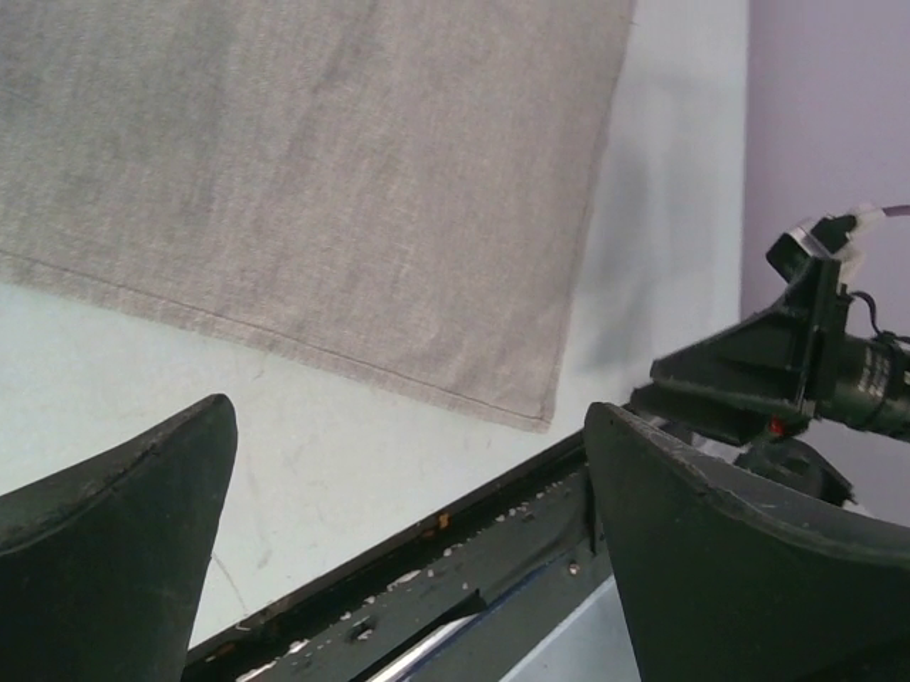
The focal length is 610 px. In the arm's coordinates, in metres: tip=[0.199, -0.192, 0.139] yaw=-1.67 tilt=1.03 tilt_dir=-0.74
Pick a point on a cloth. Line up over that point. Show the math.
Cloth: at (286, 176)
Where the gripper would land: (172, 361)
Gap right in the picture: about 0.056 m
Gap up in the picture: about 0.077 m
Picture right, in the arm's axes = (cos(yaw), sin(yaw)) = (cos(-1.67), sin(-1.67)) = (-0.099, -0.995)
Picture up, in the arm's axes = (-sin(yaw), cos(yaw)) = (0.995, -0.099)
Move = gap right * picture right + gap up * picture up = 0.056 * (-0.099, -0.995) + 0.077 * (0.995, -0.099) = (0.071, -0.063) m
Goal = tip + move = (0.199, -0.192) + (0.071, -0.063) = (0.270, -0.255) m
Distance to move = sqrt(0.071^2 + (-0.063)^2) = 0.095 m
Already lined up (within 0.02 m)? 0.095 >= 0.02, so no
